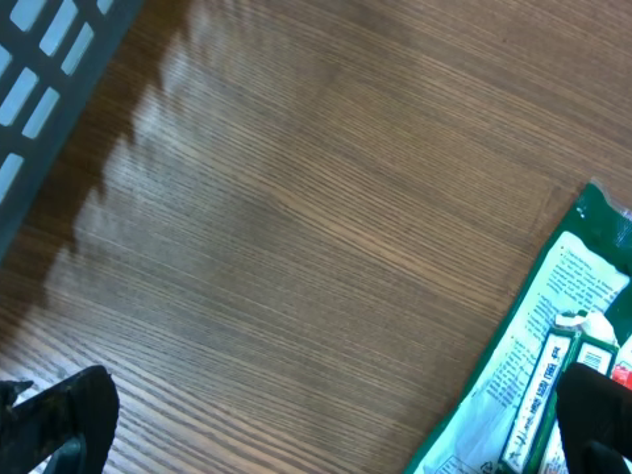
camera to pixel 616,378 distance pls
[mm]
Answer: About 249 millimeters.
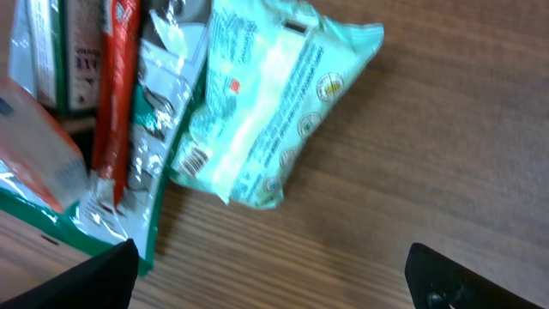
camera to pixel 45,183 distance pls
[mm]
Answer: About 135 millimeters.
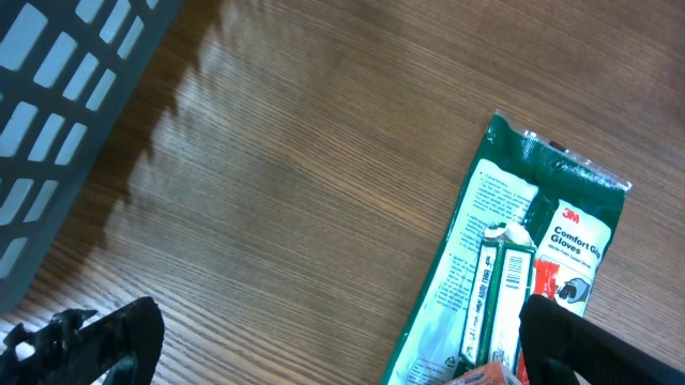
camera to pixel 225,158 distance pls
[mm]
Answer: About 264 millimeters.
